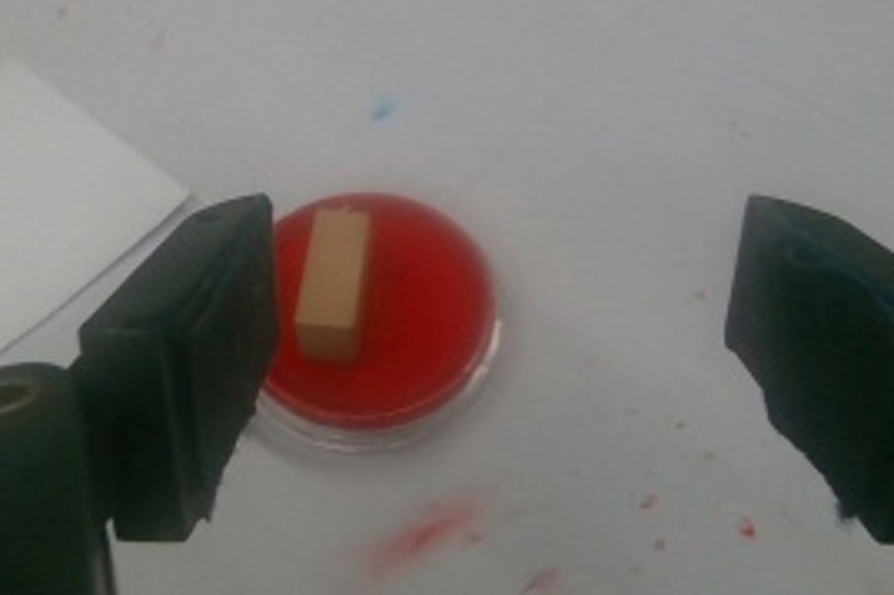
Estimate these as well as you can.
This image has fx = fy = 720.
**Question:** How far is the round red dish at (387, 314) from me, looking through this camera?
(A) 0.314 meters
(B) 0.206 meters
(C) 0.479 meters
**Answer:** B

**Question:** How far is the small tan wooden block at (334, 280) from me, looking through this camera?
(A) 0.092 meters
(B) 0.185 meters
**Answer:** B

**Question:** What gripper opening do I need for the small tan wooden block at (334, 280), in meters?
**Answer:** 0.016 meters

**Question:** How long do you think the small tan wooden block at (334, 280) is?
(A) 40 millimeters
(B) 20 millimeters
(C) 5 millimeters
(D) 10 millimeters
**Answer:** A

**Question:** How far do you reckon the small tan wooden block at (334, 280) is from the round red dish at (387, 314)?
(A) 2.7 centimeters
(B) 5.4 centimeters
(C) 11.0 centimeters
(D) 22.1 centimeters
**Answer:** A

